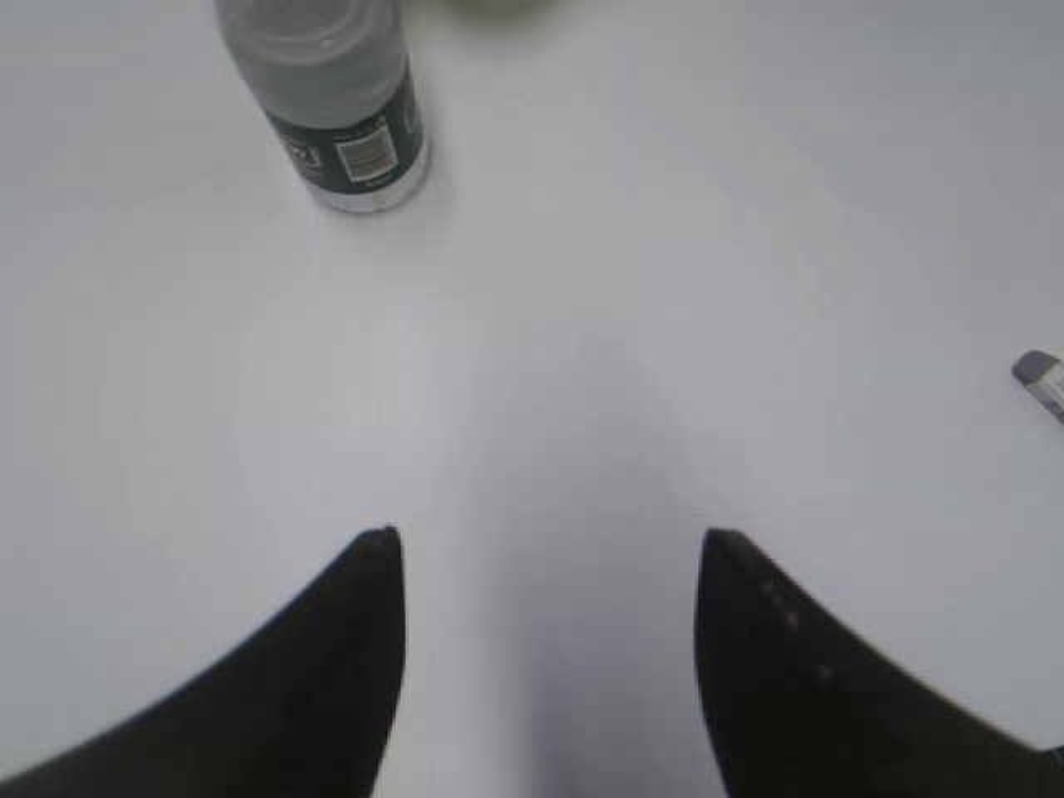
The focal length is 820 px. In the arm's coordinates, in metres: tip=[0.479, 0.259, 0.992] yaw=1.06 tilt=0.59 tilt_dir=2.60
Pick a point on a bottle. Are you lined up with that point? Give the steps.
Bottle: pixel (323, 65)
Going straight down, the gripper lands at: (530, 575)
Gap right in the image ≈ -0.071 m
Gap up in the image ≈ 0.166 m
Image right, in the arm's axes = (cos(yaw), sin(yaw)) = (cos(1.06), sin(1.06)) = (0.489, 0.872)
Image up, in the arm's axes = (-sin(yaw), cos(yaw)) = (-0.872, 0.489)
Move = gap right × image right + gap up × image up = -0.071 × (0.489, 0.872) + 0.166 × (-0.872, 0.489) = (-0.179, 0.019) m
New position = tip + move = (0.479, 0.259) + (-0.179, 0.019) = (0.300, 0.278) m
Length of the move = √((-0.179)² + 0.019²) = 0.180 m
Lined up (within 0.02 m)? 0.180 ≥ 0.02, so no
